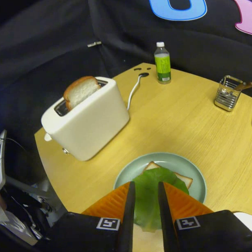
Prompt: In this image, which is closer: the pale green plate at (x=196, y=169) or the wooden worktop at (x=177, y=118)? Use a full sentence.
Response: Out of the pale green plate at (x=196, y=169) and the wooden worktop at (x=177, y=118), closest to the camera is the pale green plate.

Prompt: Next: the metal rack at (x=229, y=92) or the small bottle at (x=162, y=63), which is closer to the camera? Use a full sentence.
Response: Measured from the camera, the closer of the metal rack at (x=229, y=92) and the small bottle at (x=162, y=63) is the metal rack.

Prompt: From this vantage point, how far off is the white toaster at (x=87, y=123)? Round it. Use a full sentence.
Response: The range from the camera to the white toaster at (x=87, y=123) is 32 centimetres.

